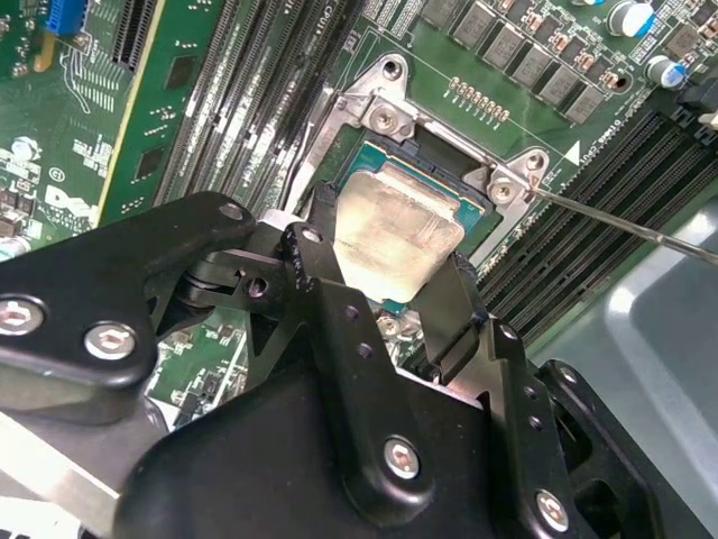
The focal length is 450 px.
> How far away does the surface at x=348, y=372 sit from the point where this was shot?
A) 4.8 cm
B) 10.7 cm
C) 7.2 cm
C)
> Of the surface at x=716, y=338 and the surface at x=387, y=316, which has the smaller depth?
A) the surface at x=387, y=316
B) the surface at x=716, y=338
B)
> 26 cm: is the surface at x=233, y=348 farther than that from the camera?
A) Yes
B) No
B)
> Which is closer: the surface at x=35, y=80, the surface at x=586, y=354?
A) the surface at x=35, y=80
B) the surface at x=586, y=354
A)
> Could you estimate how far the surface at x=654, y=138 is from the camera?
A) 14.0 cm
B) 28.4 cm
A)
